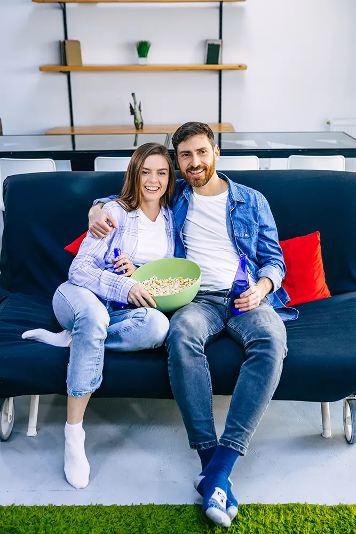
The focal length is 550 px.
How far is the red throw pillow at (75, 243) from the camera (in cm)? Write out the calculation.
Opposite edges: (86, 231), (72, 254)
Actual size ~ 11.7 cm
Apparent size = sqrt((86 - 72)**2 + (254 - 231)**2) = 27 px
Distance from the camera = focal length * actual size / apparent size = 550 * 11.7 / 27 = 238.3 cm
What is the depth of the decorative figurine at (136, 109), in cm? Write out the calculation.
Opposite edges: (133, 92), (138, 130)
Actual size ~ 34.6 cm
Apparent size = sqrt((138 - 133)**2 + (130 - 92)**2) = 38 px
Distance from the camera = focal length * actual size / apparent size = 550 * 34.6 / 38 = 500.8 cm
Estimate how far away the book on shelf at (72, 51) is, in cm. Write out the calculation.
Opposite edges: (70, 39), (70, 66)
Actual size ~ 24.9 cm
Apparent size = 66 - 39 = 27 px
Distance from the camera = focal length * actual size / apparent size = 550 * 24.9 / 27 = 507.2 cm
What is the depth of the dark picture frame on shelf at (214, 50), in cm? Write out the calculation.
Opposite edges: (214, 39), (213, 64)
Actual size ~ 23.3 cm
Apparent size = sqrt((214 - 213)**2 + (64 - 39)**2) = 25 px
Distance from the camera = focal length * actual size / apparent size = 550 * 23.3 / 25 = 512.6 cm
